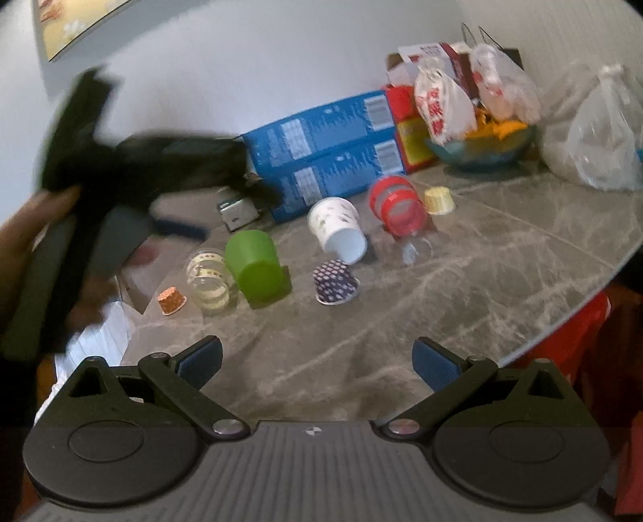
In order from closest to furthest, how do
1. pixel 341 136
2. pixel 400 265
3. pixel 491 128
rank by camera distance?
pixel 400 265 < pixel 491 128 < pixel 341 136

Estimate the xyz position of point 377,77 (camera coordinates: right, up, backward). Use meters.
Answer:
(0.176, 0.574, -0.756)

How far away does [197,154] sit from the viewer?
6.08 inches

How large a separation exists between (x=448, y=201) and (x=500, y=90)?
0.823 ft

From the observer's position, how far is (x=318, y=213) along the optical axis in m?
0.39

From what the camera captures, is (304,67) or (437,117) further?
(304,67)

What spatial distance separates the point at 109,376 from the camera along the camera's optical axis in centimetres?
6.6

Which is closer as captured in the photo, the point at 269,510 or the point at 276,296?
the point at 269,510

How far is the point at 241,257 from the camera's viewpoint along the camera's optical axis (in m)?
0.36

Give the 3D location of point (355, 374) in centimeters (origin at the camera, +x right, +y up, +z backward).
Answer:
(2.8, -8.1, -21.8)

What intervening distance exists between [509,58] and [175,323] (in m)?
0.72

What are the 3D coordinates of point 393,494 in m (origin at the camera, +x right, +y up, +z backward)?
(0.012, -0.037, -0.037)

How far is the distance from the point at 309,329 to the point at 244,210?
1.644 ft

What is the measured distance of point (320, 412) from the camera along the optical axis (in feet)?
0.65

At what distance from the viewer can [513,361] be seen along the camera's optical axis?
6.75 inches

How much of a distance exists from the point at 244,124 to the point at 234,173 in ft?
2.25

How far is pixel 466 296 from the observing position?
244 mm

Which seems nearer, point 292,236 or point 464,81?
point 292,236

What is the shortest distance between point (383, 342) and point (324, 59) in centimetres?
81.6

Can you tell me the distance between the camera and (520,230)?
0.951ft

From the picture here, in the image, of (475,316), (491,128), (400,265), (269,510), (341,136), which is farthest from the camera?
(341,136)

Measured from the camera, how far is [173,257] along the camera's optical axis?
33.61 inches
